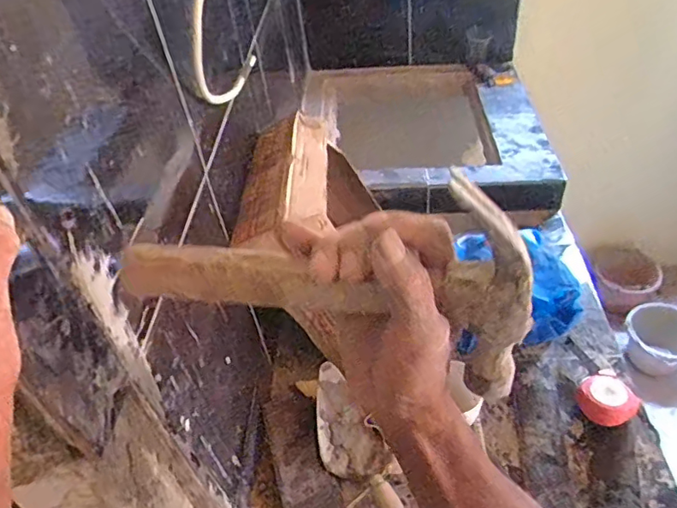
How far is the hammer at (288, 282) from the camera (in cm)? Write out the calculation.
Opposite edges: (122, 253), (514, 367)
Physical size across the line of sight ≈ 22.9 cm
Size in pixels = √((514 − 122)² + (367 − 253)²) = 408 px
Focal length ≈ 540 px
Depth = focal length × physical size ÷ size in pixels = 540 × 22.9 ÷ 408 = 30.3 cm
